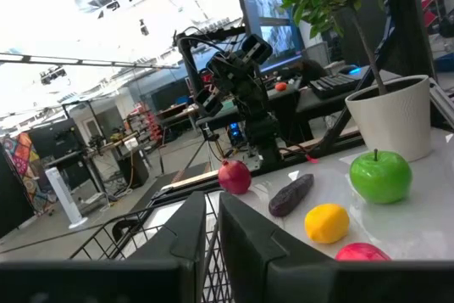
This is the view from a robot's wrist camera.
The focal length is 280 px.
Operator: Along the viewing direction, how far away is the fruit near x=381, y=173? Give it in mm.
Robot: 331
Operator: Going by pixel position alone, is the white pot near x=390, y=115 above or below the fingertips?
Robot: above
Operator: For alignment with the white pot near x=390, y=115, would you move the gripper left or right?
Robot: right
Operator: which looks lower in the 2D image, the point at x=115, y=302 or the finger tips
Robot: the point at x=115, y=302
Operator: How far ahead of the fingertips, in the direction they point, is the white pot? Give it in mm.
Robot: 291
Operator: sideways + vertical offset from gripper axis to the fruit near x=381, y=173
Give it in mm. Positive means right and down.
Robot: (+226, +78)
